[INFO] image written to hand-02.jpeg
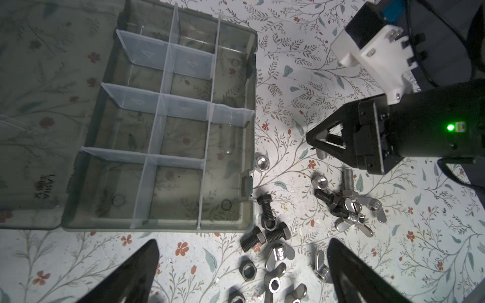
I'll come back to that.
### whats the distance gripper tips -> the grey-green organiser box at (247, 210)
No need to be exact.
Roughly 0.15m

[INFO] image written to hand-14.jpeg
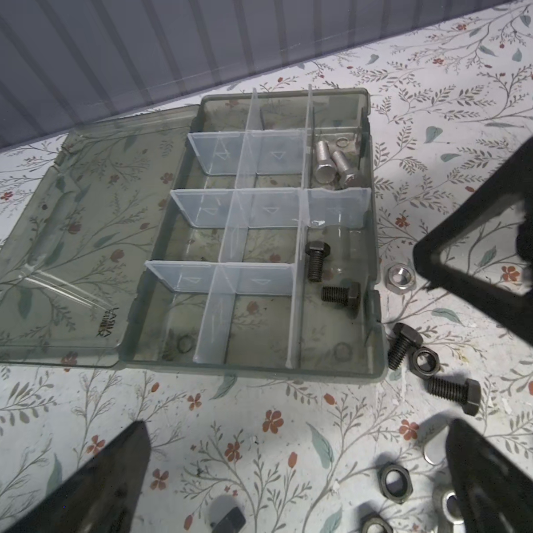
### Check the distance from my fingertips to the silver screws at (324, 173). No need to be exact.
Roughly 0.28m

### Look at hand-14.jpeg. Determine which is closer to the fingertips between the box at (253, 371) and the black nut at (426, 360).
The box

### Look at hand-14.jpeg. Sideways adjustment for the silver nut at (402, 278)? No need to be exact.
0.10m right

